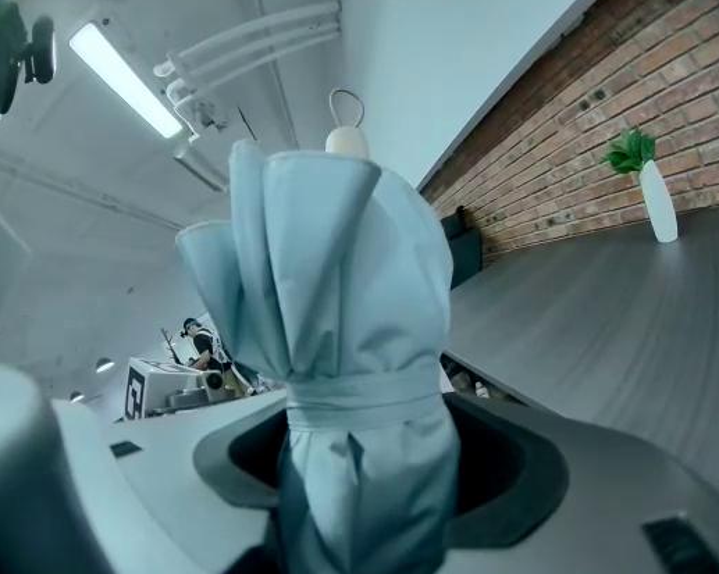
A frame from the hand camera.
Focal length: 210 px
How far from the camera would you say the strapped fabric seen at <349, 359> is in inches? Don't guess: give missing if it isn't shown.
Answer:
3.0 inches
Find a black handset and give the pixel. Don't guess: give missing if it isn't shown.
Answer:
missing
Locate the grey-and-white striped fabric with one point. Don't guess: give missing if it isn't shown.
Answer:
missing
